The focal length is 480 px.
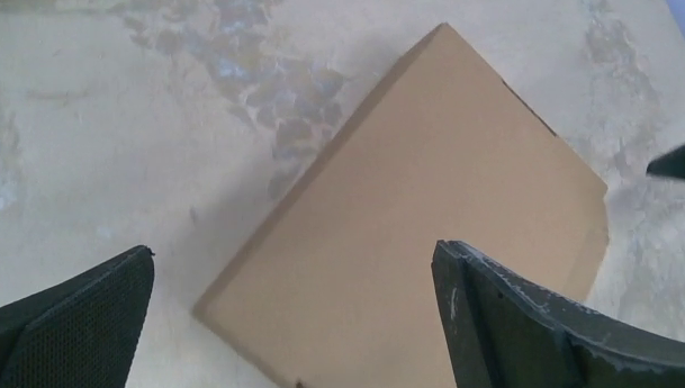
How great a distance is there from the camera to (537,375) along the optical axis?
0.090m

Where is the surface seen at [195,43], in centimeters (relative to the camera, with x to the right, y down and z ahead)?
(-10.4, -10.6, 33.2)

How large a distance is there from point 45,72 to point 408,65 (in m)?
0.233

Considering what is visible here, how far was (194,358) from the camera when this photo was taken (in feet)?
0.954

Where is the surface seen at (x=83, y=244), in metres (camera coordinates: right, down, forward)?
(-0.152, 0.029, 0.278)

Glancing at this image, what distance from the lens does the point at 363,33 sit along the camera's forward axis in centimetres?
39.5

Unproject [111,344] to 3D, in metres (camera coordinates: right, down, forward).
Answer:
(-0.056, 0.036, 0.116)

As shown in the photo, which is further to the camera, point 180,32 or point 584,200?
point 584,200

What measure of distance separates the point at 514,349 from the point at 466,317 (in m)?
0.030

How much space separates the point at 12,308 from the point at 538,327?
0.323ft

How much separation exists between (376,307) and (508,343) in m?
0.180

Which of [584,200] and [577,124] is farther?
[577,124]

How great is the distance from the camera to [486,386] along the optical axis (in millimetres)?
115

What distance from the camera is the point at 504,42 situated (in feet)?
1.517

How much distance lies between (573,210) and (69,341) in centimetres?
34.6

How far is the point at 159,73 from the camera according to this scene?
31.7 centimetres

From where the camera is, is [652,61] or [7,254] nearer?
[7,254]

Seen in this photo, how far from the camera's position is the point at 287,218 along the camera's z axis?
267 mm

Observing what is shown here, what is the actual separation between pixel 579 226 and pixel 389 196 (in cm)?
15.9

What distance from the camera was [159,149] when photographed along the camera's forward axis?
1.007ft

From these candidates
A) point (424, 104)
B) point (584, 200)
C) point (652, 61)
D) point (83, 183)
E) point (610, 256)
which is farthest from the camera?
point (652, 61)

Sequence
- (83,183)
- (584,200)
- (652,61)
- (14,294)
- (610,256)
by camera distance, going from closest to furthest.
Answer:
(14,294)
(83,183)
(584,200)
(610,256)
(652,61)

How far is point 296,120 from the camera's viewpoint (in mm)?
352
